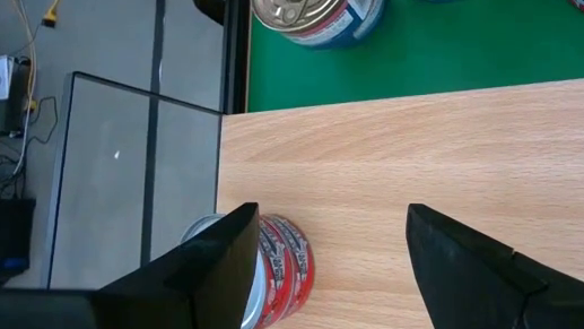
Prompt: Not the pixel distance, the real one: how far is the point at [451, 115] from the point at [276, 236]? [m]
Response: Approx. 0.143 metres.

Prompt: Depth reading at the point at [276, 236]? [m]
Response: Approx. 0.253 metres.

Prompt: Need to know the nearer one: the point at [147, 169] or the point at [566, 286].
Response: The point at [566, 286].

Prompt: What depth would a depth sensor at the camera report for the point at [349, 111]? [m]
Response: Approx. 0.278 metres.

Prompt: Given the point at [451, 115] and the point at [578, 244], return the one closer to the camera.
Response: The point at [578, 244].

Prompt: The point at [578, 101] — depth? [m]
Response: Approx. 0.202 metres.

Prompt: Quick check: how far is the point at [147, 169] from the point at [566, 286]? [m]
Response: Approx. 1.903 metres.

